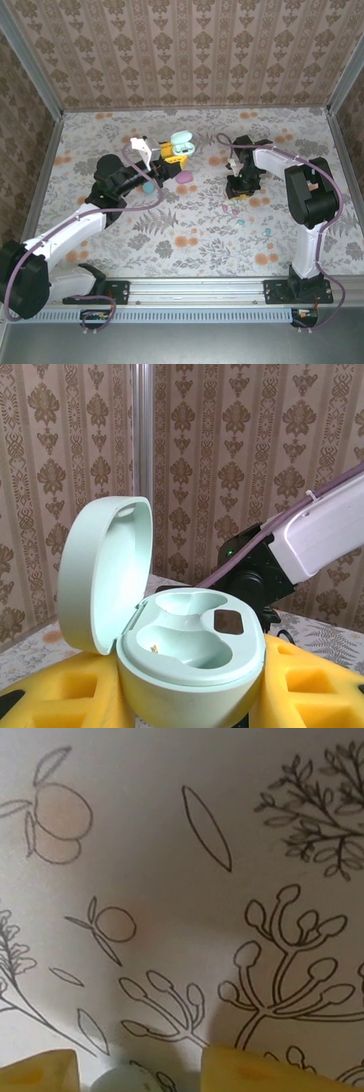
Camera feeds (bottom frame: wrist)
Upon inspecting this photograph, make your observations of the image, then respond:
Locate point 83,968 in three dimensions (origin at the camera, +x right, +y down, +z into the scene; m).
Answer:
(-0.017, 0.010, 0.092)

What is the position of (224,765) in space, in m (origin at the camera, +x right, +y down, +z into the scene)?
(0.006, -0.019, 0.069)

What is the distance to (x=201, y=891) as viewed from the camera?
0.262 ft

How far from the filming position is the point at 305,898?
0.254ft

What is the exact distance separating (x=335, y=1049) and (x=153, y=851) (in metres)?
0.045

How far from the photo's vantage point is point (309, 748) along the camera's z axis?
0.066 meters

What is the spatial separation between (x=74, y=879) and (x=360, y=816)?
1.68 inches

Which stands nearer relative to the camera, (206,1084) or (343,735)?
(343,735)

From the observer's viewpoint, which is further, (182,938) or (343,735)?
(182,938)

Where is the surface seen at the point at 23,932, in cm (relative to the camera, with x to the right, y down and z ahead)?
(-2.8, 0.4, 9.0)

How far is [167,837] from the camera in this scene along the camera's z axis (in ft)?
0.250

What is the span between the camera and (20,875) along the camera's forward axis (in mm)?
84

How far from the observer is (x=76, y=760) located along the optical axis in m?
0.072

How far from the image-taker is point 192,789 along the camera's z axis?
71 millimetres

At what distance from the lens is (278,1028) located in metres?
0.091

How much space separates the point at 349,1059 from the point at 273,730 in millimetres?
56

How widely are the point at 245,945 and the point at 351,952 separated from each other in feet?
0.050

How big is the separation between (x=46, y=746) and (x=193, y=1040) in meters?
0.056

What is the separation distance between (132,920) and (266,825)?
0.087 ft

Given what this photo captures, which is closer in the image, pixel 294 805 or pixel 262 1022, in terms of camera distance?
pixel 294 805

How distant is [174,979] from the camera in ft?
0.294
